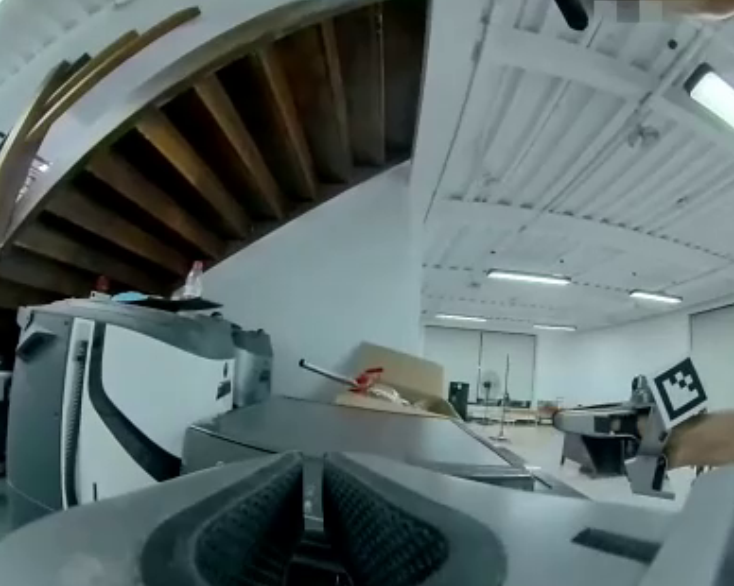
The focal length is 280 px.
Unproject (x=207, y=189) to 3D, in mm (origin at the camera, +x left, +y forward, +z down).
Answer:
(811, 1303, -561)

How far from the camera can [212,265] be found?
1.855 metres

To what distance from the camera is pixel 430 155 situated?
1.909 metres

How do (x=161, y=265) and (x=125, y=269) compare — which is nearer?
(x=125, y=269)

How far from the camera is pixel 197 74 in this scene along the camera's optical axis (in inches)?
30.41

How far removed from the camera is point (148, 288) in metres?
1.607

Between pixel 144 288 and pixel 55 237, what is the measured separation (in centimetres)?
74.4

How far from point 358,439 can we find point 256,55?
1308 mm

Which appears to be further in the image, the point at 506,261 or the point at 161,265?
the point at 506,261

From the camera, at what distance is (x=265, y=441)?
1.343 feet

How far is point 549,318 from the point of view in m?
4.964

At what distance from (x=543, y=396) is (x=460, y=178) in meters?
4.658

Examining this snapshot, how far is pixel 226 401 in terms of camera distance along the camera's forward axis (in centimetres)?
78.2

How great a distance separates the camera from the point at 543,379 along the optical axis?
16.654 feet

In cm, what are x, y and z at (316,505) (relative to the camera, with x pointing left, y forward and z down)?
(6.2, 35.3, 31.5)

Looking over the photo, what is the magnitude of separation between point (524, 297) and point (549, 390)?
75.48 inches

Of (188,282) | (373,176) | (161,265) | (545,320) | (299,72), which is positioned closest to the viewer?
(188,282)

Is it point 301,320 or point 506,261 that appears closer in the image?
point 301,320

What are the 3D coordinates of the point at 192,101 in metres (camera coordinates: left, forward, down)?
(0.646, 0.883, -0.785)

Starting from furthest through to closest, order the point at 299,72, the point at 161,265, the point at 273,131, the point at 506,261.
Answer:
the point at 506,261, the point at 161,265, the point at 273,131, the point at 299,72

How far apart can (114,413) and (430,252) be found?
12.541 ft

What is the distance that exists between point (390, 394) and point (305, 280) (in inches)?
39.44

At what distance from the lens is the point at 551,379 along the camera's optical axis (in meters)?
5.079
